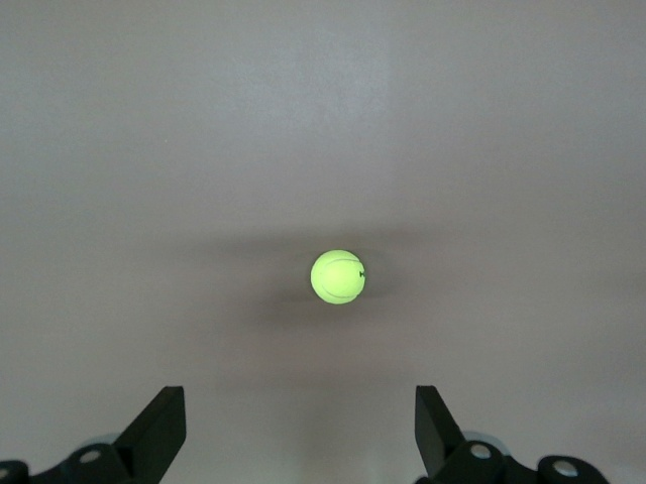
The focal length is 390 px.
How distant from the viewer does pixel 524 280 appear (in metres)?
0.48

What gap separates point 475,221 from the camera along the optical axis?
1.492 ft

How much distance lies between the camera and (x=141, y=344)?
0.49 metres

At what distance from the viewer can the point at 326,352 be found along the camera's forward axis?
1.653 ft

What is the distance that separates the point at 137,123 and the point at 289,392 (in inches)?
14.84

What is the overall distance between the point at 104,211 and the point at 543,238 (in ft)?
1.68

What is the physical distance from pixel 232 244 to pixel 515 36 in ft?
1.24

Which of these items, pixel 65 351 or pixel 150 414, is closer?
pixel 150 414

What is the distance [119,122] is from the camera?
42.1cm

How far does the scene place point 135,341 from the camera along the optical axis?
0.49m

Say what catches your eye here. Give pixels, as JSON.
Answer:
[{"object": "ball", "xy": [339, 275]}]

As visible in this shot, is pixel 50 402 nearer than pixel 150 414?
No

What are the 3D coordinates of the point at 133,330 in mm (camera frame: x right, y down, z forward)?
(-242, 105, 488)

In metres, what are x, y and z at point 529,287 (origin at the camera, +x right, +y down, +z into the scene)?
(0.251, 0.051, 0.480)

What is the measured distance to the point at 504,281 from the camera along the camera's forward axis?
478mm

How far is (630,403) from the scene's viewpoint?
51.9 cm

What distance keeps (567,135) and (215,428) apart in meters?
0.57
